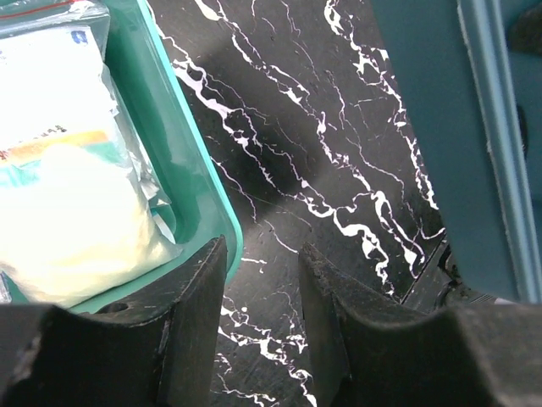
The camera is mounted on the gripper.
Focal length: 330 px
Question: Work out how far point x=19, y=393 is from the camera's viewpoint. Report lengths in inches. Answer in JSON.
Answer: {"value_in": 1.2}

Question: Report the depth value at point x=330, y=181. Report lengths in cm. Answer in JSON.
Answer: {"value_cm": 31.7}

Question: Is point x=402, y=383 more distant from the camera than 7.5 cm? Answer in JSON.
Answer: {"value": false}

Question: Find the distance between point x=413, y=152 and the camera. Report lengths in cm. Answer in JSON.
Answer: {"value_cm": 36.3}

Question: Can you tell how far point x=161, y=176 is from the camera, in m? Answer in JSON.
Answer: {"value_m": 0.229}

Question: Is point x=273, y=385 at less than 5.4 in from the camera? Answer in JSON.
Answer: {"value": false}

